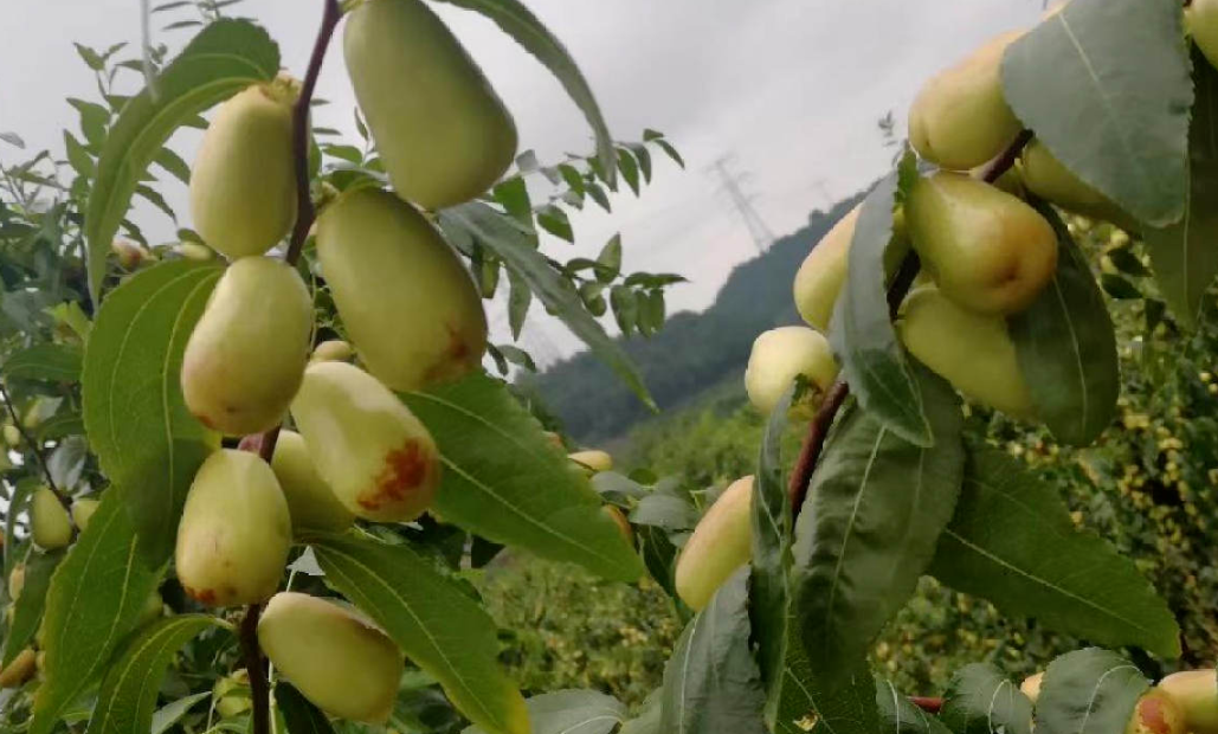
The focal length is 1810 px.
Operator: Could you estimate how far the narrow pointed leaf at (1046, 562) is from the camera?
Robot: Approximately 0.40 meters
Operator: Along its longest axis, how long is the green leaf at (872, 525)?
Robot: Approximately 0.07 meters
